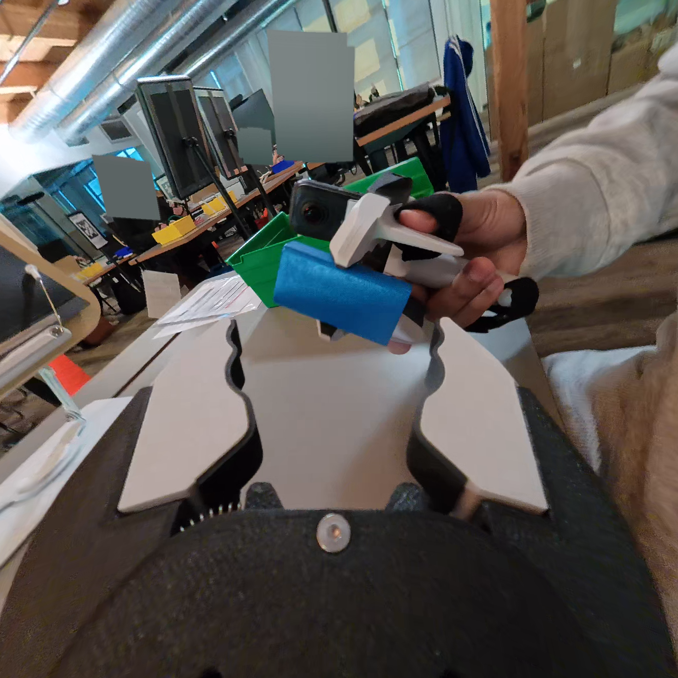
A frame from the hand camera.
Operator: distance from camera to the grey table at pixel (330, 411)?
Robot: I'd estimate 0.263 m.
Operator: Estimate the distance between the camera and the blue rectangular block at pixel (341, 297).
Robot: Its depth is about 0.131 m.
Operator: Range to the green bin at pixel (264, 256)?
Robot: 0.412 m.
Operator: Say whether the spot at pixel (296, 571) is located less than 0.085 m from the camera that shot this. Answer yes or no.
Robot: yes
